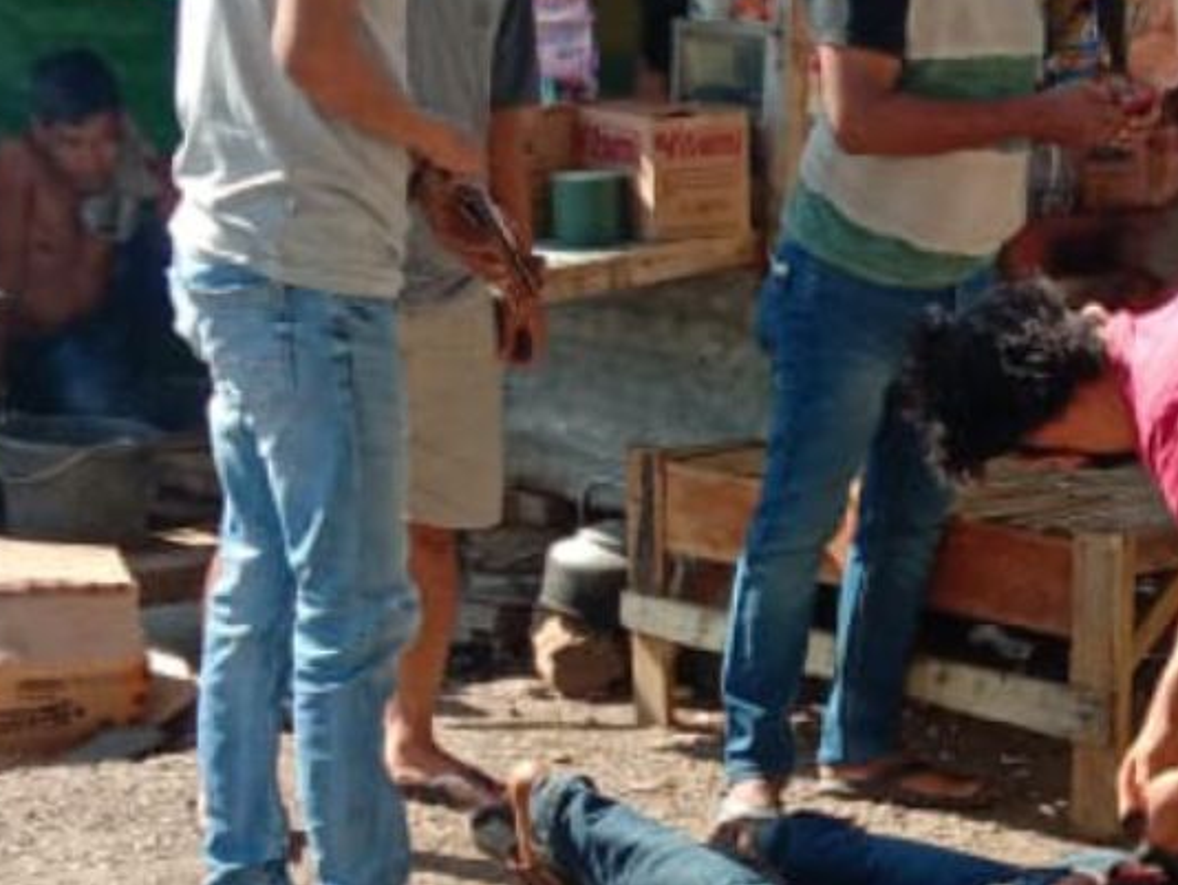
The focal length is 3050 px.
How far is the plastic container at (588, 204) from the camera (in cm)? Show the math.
Edges: (547, 209), (630, 209)
Physical span: about 21.2 cm
Apparent span = 630 - 547 = 83 px
Depth = focal length * physical span / apparent span = 3050 * 21.2 / 83 = 779.0 cm
